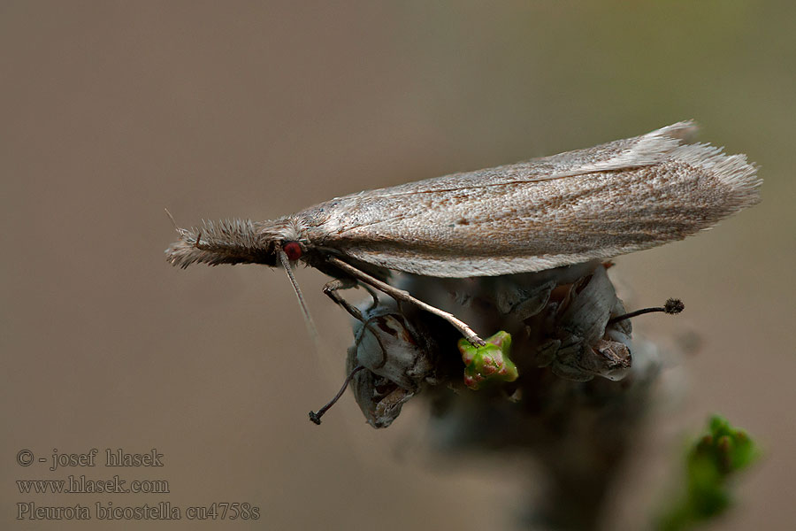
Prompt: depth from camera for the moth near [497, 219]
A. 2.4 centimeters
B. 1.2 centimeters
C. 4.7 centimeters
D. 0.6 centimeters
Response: A

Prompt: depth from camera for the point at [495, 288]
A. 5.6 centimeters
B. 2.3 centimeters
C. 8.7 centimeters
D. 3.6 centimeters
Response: B

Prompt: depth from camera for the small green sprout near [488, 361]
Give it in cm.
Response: 2.0 centimeters.

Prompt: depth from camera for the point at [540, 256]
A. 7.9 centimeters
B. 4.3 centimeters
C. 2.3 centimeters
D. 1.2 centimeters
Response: C

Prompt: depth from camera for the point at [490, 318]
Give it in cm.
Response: 2.3 centimeters.

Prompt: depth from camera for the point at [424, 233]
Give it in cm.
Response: 2.4 centimeters.

